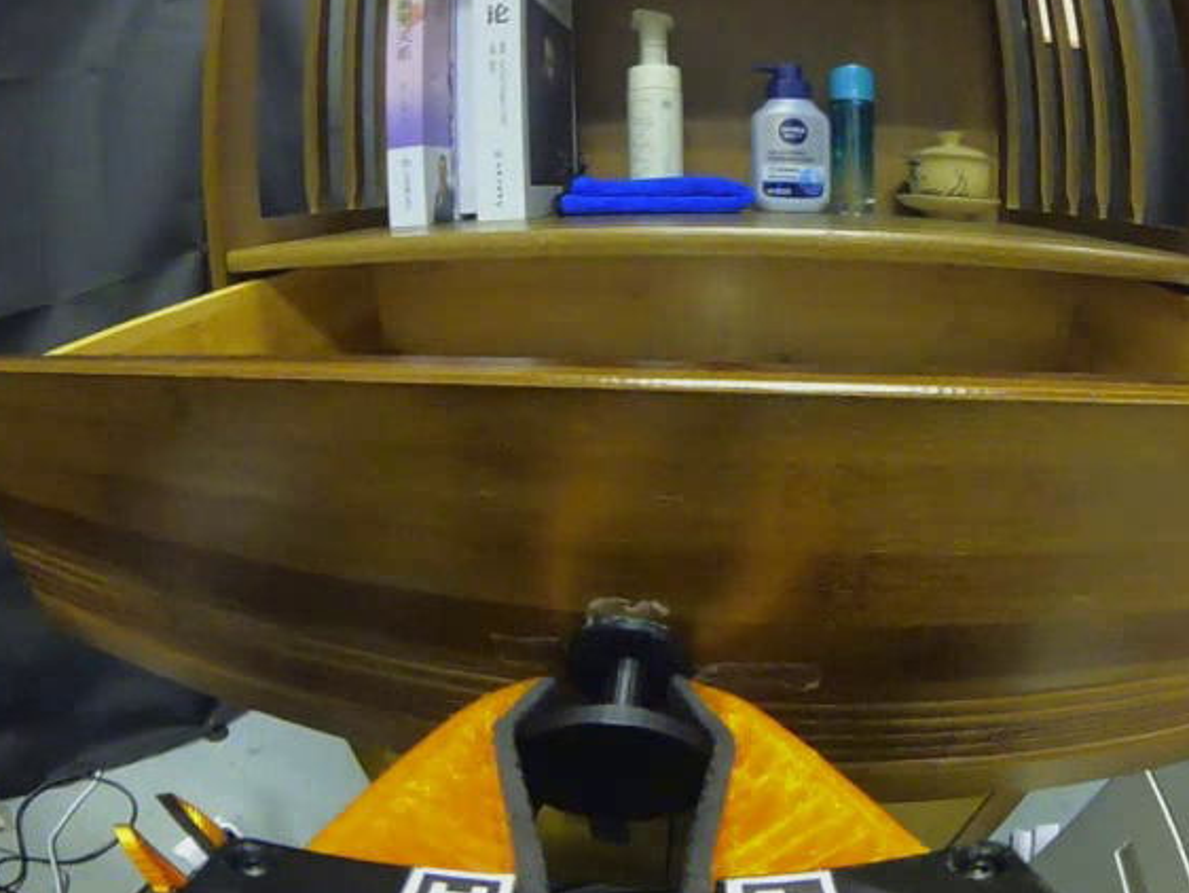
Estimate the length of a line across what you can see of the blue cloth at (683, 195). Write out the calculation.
Physical size ≈ 13.6 cm
Edge pixels: (561, 195), (754, 195)
Size in the image = 754 - 561 = 193 px
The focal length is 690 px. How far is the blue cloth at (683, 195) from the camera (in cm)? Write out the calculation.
Depth = focal length * physical size / size in the image = 690 * 13.6 / 193 = 48.6 cm
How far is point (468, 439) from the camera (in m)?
0.137
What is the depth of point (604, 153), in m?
0.606
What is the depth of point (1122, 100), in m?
0.315
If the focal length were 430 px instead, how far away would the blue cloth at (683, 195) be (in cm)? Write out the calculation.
Depth = focal length * physical size / size in the image = 430 * 13.6 / 193 = 30.3 cm
